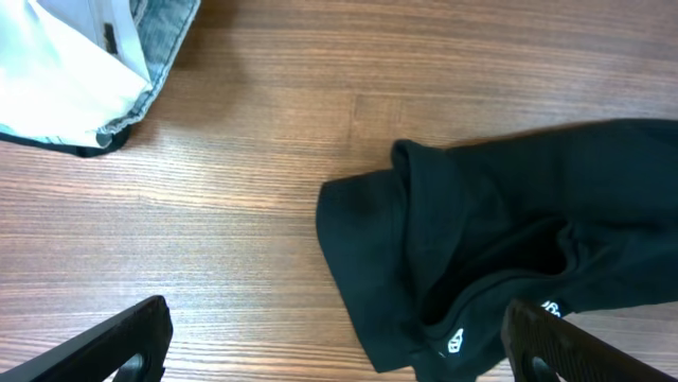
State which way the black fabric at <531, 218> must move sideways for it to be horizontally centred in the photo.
left

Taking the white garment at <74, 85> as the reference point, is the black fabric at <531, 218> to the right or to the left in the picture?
right

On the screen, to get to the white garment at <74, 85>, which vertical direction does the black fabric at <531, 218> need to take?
up

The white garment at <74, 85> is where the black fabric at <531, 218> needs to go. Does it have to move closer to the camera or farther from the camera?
closer

